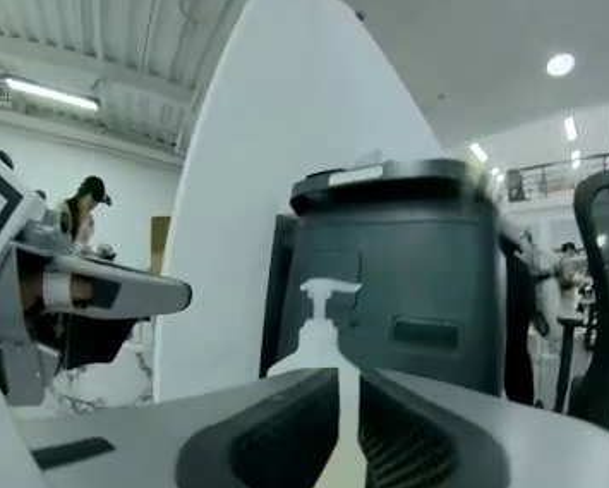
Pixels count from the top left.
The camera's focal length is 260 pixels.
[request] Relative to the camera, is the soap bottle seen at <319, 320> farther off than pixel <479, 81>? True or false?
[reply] false
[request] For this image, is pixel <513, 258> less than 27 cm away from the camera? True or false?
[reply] false
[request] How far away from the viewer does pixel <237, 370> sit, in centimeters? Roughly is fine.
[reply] I'd estimate 60 cm.
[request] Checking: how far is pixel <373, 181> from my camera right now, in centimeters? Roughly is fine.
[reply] 48 cm or so.
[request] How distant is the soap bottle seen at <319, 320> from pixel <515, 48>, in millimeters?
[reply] Close to 5347 mm.
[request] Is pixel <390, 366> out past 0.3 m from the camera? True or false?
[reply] true
